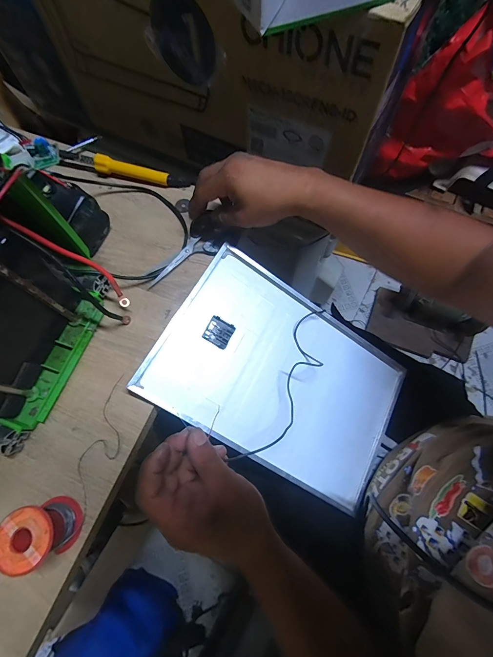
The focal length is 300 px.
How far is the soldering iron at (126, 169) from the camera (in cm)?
47.2
